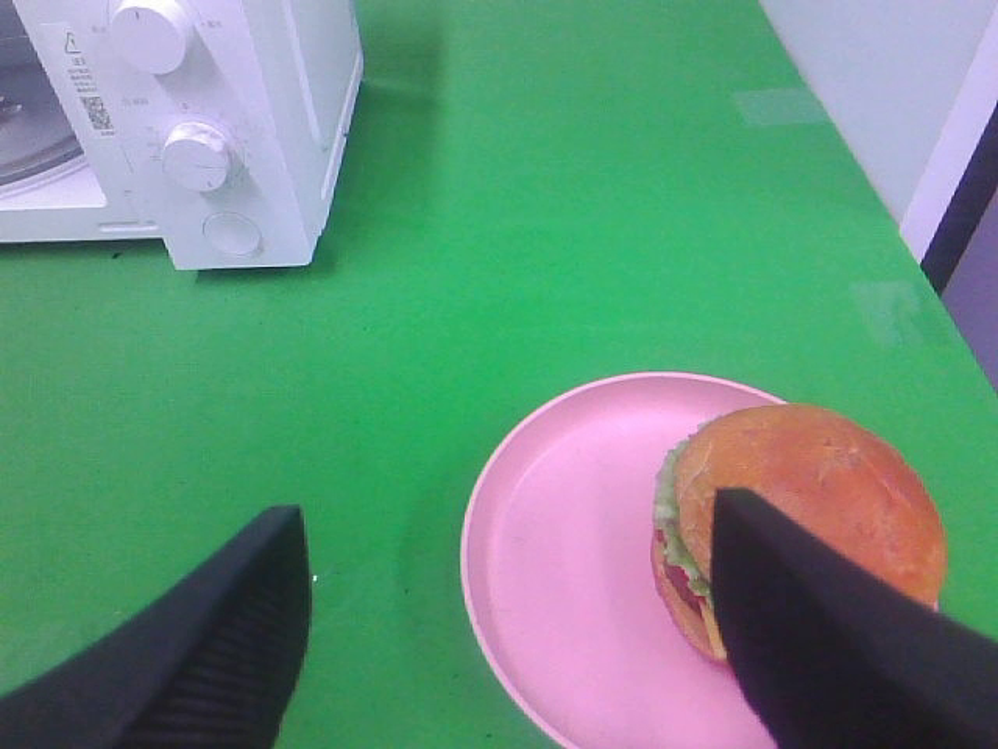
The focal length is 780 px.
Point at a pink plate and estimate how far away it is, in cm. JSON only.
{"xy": [580, 640], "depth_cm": 36.3}
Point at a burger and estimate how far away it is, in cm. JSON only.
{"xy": [827, 472], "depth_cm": 29.7}
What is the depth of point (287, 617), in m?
0.11
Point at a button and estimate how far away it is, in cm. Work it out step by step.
Pixel: (230, 233)
Opposite edges: (205, 234), (259, 234)
Size in pixels = 259 - 205 = 54 px
True size: about 3.5 cm
Distance from the camera = focal length * true size / size in pixels = 780 * 3.5 / 54 = 50.6 cm
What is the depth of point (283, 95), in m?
0.47
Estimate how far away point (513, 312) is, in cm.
51.2
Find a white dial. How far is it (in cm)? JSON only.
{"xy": [150, 30], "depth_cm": 39.1}
